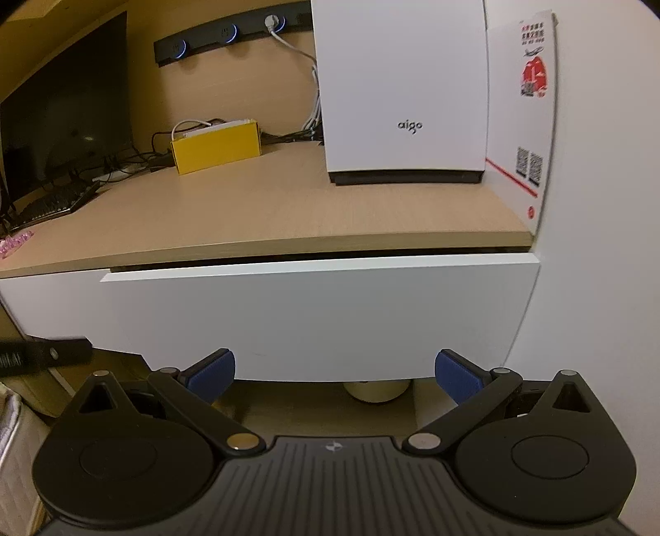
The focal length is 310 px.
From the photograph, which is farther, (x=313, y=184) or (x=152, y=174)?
(x=152, y=174)

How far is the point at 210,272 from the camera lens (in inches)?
11.53

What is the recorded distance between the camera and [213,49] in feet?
1.933

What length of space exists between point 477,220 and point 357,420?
831 mm

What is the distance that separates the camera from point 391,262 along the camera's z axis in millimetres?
277

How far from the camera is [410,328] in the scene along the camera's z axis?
0.319 meters

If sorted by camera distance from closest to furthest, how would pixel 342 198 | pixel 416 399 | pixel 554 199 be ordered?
pixel 554 199
pixel 342 198
pixel 416 399

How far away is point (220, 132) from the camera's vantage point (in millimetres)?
553

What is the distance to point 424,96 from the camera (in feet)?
0.997

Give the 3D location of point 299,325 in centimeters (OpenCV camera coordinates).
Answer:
(-3.8, 5.1, 32.4)

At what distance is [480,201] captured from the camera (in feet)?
1.018

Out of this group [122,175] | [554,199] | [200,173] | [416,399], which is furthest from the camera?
[416,399]

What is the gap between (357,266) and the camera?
280 millimetres

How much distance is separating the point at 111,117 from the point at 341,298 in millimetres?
775

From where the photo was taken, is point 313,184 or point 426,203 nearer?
point 426,203

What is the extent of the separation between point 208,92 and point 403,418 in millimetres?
1132

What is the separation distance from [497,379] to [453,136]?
13.25 inches

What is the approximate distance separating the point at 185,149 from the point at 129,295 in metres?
0.377

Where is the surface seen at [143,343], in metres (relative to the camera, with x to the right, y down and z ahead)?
(-0.273, 0.093, 0.370)

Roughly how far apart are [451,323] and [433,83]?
27.8 centimetres

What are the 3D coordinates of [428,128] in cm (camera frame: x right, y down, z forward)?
(11.3, -18.1, 32.7)

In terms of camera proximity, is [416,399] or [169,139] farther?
[416,399]

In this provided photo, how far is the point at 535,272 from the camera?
25.0 centimetres
